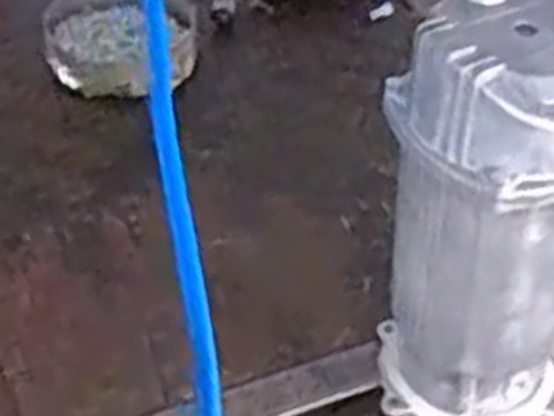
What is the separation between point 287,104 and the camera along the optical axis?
1051 mm

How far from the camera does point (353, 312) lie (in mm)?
872

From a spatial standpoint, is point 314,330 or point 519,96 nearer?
point 519,96

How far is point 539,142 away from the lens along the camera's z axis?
0.60m

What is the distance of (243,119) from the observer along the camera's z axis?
1045 millimetres

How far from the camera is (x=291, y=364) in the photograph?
838mm

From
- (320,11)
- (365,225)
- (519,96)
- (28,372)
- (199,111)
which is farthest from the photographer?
(320,11)

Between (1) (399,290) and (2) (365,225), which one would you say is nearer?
(1) (399,290)

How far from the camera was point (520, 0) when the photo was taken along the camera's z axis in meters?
0.64

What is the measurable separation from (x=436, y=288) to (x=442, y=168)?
8.9 centimetres

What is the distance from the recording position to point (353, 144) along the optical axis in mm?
991

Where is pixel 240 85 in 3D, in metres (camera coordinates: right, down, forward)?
(-0.035, -0.117, 1.087)

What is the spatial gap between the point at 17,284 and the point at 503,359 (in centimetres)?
38.5

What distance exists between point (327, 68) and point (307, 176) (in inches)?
5.70

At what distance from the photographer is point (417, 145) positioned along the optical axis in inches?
25.08

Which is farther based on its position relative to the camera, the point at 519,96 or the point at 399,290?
the point at 399,290

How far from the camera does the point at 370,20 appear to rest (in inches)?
44.42

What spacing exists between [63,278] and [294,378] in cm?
20.8

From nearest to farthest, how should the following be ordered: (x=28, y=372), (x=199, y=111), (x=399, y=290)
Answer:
(x=399, y=290), (x=28, y=372), (x=199, y=111)

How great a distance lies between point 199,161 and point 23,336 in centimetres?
23.0

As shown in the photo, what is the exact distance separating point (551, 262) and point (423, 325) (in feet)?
0.32

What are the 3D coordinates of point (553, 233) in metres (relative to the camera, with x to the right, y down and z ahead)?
(0.160, 0.015, 0.648)

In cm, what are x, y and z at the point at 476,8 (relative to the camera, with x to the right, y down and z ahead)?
(11.4, -11.4, 64.0)
